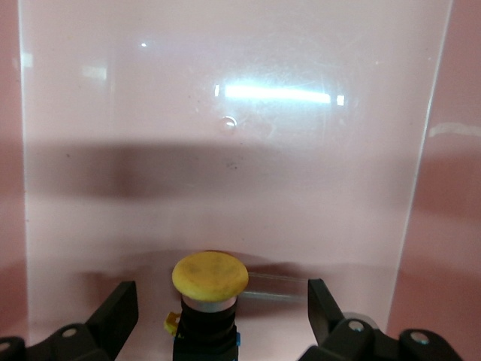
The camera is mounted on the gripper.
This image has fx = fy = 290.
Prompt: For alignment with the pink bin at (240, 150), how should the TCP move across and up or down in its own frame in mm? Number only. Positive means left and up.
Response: (-10, 77)

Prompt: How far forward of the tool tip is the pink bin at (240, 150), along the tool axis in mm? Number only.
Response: 8

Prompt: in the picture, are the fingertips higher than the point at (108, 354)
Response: yes

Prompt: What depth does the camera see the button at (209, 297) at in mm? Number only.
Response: 140

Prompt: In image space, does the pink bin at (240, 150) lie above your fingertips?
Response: yes

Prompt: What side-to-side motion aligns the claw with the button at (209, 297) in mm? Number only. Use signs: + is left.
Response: 5

